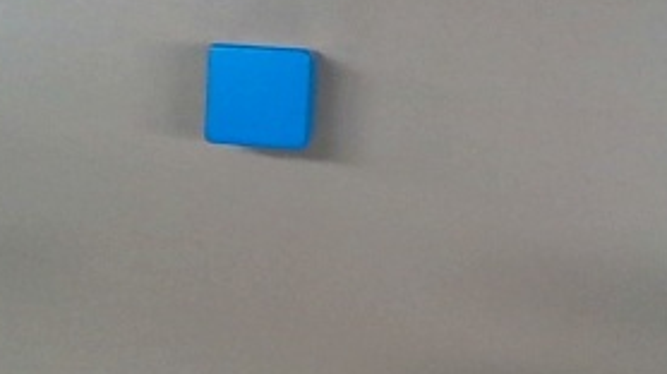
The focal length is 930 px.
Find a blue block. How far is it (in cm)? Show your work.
Position in the image: (260, 87)
Edge pixels: (207, 92), (312, 100)
Apparent span = sqrt((312 - 207)^2 + (100 - 92)^2) = 105 px
True span ≈ 5.1 cm
Depth = focal length * true span / apparent span = 930 * 5.1 / 105 = 45.2 cm
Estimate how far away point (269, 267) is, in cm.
51.6
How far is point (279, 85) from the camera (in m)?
0.454
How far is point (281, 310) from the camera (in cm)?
51.9
